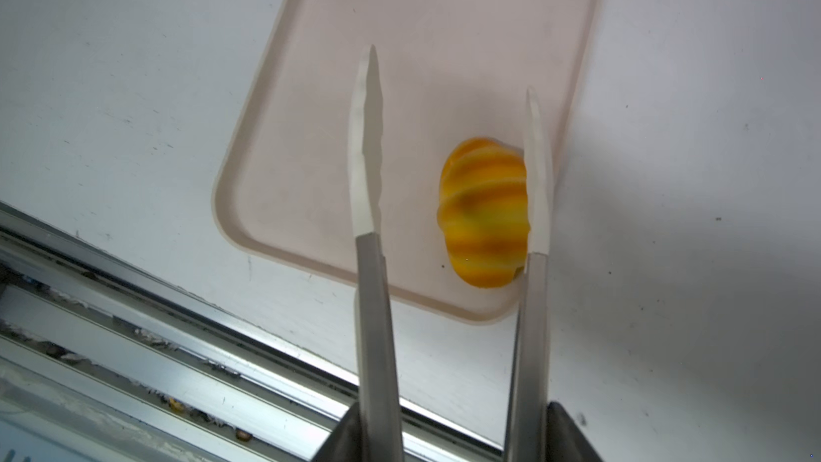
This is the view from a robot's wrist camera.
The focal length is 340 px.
Query: What forward advance puts the fingertips level with the glossy yellow roll at (482, 211), in mm?
Result: Roughly 117 millimeters ahead of the tips.
Query: To aim the TCP right at the beige tray at (472, 8), is that up or down in the image?
Result: Up, in the camera frame.
Query: Should the jaws be shifted right to match up with the beige tray at (472, 8)? Yes or no?
Result: Yes.
Query: How far forward of the tool tip is the beige tray at (472, 8), along the tool axis, in mm?
Result: About 240 millimeters, forward only.
Query: Where does the glossy yellow roll at (482, 211) sit, left or right, with respect to the gripper?
Result: Hmm, right.
